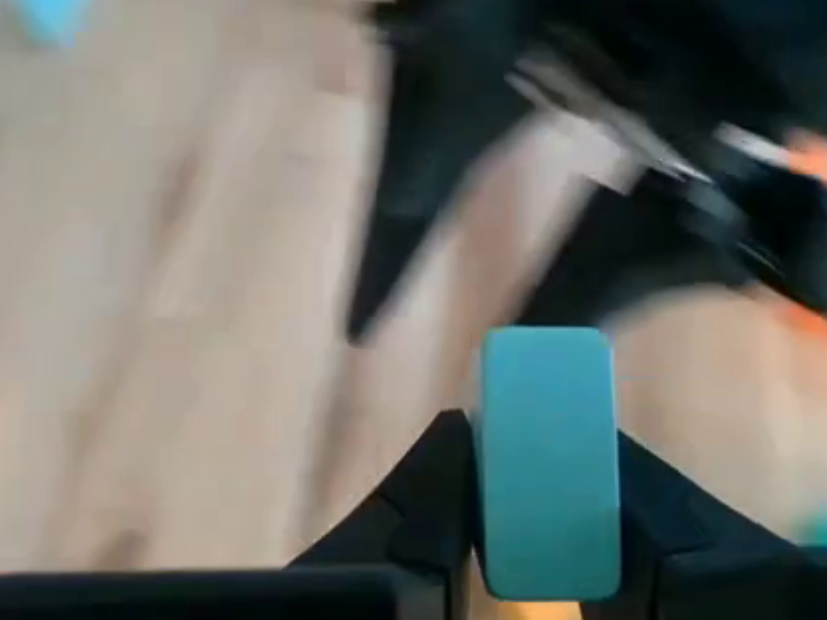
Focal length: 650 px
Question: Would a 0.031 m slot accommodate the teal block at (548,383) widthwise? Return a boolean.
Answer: true

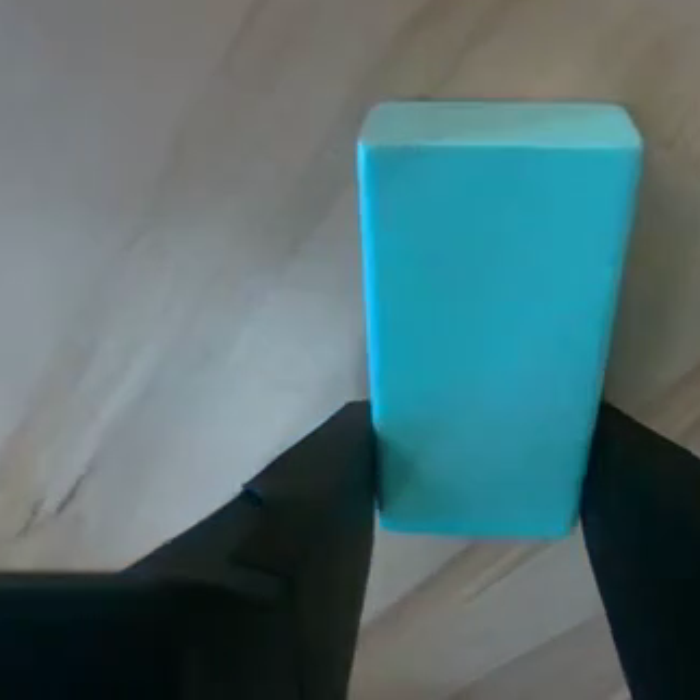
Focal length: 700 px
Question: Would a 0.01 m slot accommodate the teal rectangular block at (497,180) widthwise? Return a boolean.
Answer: false

